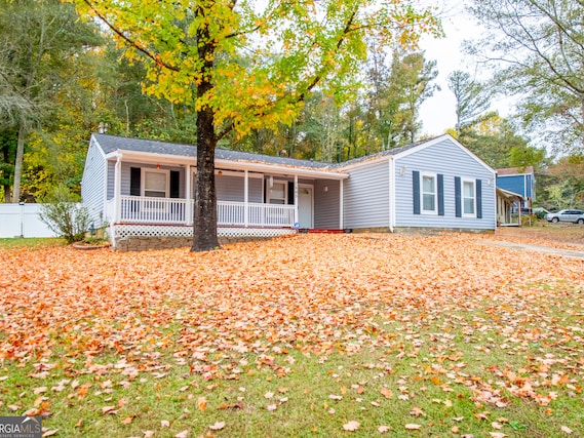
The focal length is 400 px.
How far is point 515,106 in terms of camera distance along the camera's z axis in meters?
18.7

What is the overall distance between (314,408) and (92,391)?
1904 mm

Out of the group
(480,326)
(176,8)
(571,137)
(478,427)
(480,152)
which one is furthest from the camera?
(480,152)

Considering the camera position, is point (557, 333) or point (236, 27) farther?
point (236, 27)

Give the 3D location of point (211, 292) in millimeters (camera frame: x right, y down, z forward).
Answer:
(-1271, 1177, 6447)

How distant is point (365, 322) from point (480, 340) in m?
1.34

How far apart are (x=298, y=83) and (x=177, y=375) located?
7.91 meters

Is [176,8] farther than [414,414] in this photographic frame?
Yes

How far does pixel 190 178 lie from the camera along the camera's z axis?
1387 cm

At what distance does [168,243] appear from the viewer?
12.8 m

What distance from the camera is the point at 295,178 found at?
15.4 metres

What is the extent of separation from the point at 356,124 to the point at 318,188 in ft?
54.3

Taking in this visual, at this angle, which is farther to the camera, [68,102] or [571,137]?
[68,102]

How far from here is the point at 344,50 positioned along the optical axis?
9955 mm

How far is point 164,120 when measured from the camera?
27243 millimetres

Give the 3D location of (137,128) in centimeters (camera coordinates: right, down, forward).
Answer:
(-1018, -594, 2681)

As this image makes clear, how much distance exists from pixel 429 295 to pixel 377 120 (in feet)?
91.1

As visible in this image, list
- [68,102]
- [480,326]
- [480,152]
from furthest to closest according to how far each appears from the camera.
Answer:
1. [480,152]
2. [68,102]
3. [480,326]

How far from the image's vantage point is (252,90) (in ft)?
28.1

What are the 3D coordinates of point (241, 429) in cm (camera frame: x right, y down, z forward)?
(-36, 152, 292)

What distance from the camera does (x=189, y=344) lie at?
14.6 feet

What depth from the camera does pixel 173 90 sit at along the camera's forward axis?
10013mm

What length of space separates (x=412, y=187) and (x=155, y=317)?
1254 centimetres
